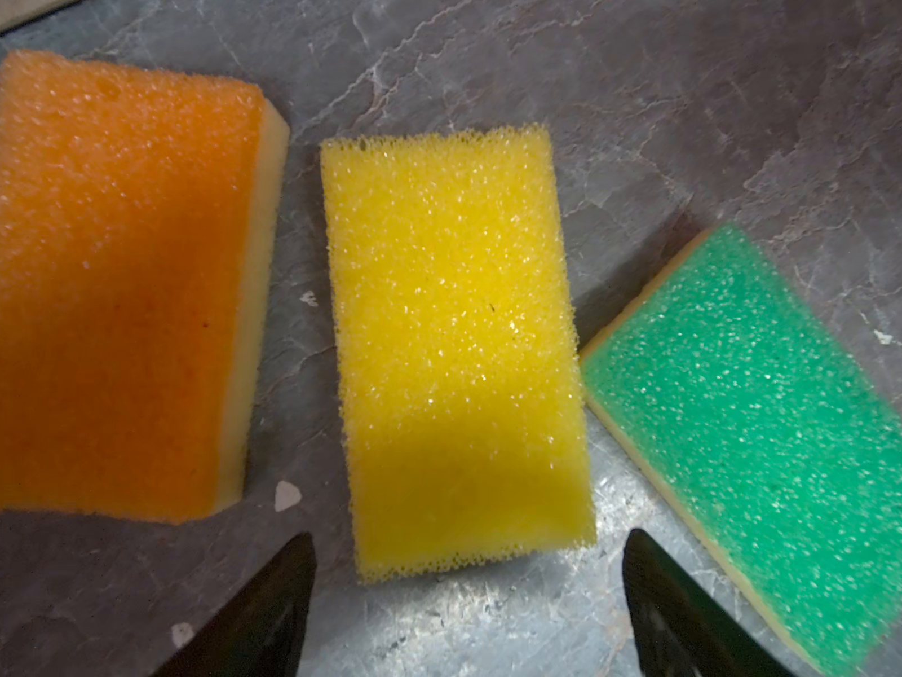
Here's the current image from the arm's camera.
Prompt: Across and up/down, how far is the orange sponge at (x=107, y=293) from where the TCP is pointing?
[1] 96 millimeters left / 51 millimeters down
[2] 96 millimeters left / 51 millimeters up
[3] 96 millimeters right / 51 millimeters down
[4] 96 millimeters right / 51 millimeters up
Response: 2

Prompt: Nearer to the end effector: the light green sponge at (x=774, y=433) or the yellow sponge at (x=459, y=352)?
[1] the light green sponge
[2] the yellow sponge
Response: 2

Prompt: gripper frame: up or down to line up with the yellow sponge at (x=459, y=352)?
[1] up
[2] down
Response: 1

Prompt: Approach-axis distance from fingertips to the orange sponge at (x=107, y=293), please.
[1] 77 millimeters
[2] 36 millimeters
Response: 2

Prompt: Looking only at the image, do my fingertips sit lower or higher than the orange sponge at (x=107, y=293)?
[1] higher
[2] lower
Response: 2

